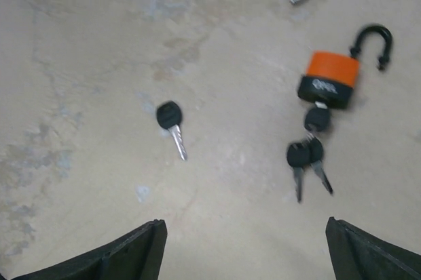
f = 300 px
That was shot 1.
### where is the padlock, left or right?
right

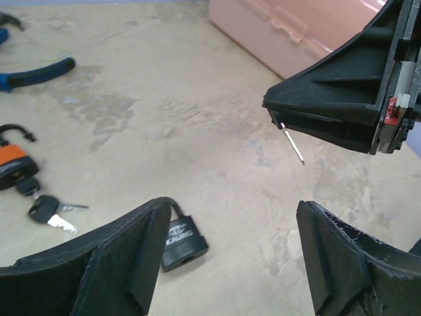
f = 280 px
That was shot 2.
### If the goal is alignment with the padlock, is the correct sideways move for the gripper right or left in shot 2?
left

